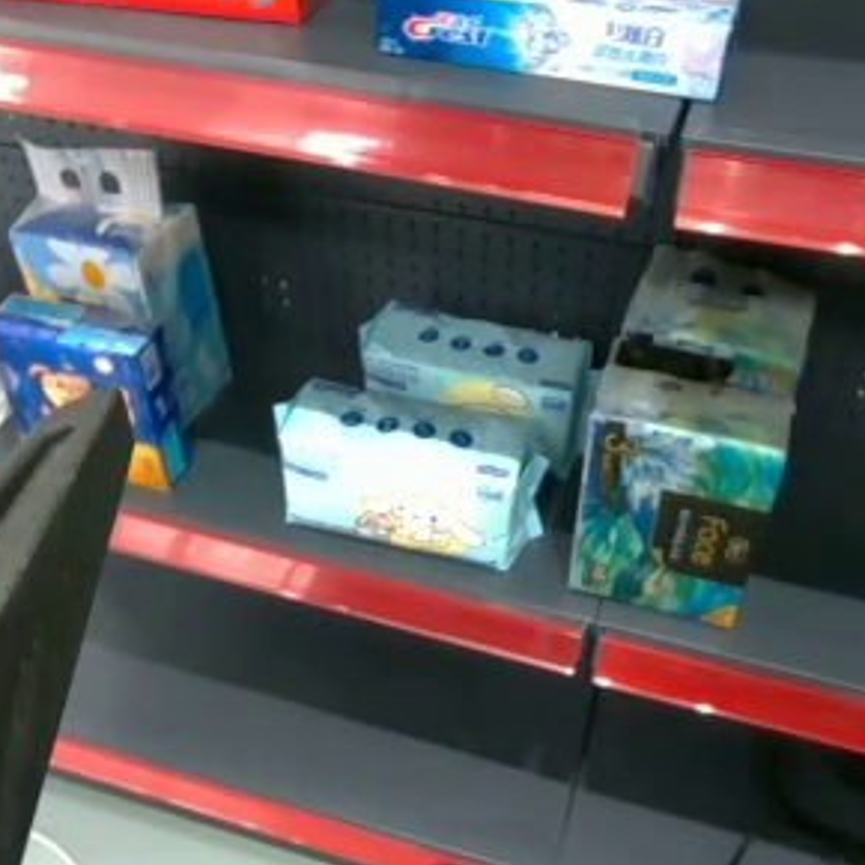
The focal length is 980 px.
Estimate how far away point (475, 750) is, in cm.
108.5
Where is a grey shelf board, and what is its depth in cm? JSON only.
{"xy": [839, 642], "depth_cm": 75.6}
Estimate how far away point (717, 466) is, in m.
0.660
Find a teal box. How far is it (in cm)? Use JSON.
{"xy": [687, 451], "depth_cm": 65.8}
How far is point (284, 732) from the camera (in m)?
1.099
